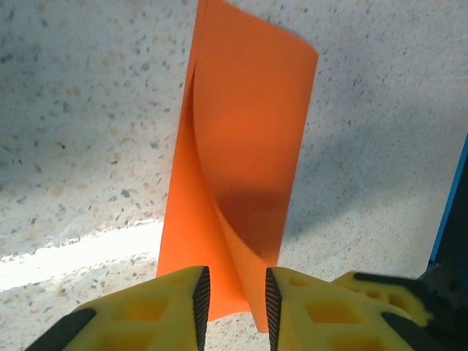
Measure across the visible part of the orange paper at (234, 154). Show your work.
Actual size: about 16.2 cm
Opposite edges: (211, 284), (260, 19)
Size in pixels = sqrt((260 - 211)^2 + (284 - 19)^2) = 269 px
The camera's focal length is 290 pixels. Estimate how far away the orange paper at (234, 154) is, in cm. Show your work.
Distance = focal length * actual size / size in pixels = 290 * 16.2 / 269 = 17.5 cm
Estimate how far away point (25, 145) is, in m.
0.105
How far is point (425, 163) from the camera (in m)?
0.389
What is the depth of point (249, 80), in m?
0.162
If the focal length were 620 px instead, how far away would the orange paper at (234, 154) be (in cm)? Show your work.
Distance = focal length * actual size / size in pixels = 620 * 16.2 / 269 = 37.3 cm
